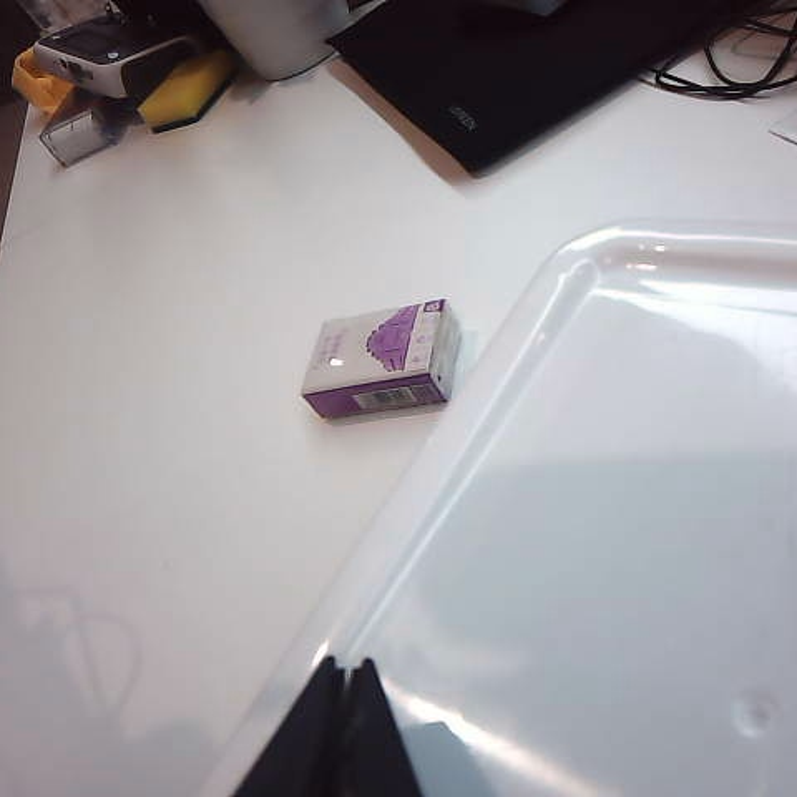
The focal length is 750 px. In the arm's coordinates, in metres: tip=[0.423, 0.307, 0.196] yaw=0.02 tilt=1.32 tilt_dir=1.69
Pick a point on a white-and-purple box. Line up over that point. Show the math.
White-and-purple box: at (387, 357)
Where the gripper would land: below the image
Error right in the image ≈ -0.072 m
Error up in the image ≈ 0.234 m
Image right, in the arm's axes = (cos(yaw), sin(yaw)) = (cos(0.02), sin(0.02)) = (1.000, 0.020)
Image up, in the arm's axes = (-sin(yaw), cos(yaw)) = (-0.020, 1.000)
Move = error right · image right + error up · image up = -0.072 · (1.000, 0.020) + 0.234 · (-0.020, 1.000) = (-0.077, 0.233) m
Goal = tip + move = (0.423, 0.307) + (-0.077, 0.233) = (0.346, 0.540) m
Distance to move = √((-0.077)² + 0.233²) = 0.245 m
Already lined up (within 0.02 m)? 0.245 ≥ 0.02, so no
